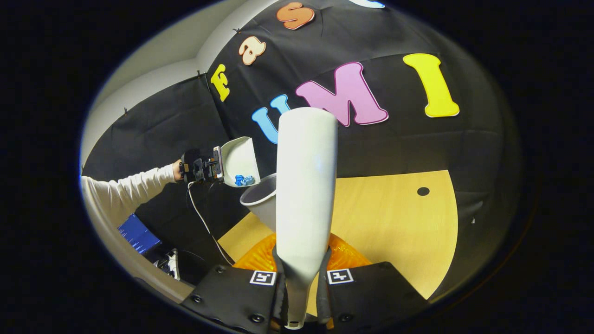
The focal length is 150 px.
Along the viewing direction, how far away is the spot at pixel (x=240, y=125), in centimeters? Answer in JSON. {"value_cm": 87.3}
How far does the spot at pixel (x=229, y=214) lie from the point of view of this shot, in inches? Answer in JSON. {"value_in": 38.8}
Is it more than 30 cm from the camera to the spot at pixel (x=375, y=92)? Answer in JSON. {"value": true}
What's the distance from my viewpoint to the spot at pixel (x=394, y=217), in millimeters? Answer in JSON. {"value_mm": 401}
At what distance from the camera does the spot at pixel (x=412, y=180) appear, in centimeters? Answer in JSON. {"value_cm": 49.0}
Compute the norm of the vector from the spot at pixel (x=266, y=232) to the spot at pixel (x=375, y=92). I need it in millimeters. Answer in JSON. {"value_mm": 812}
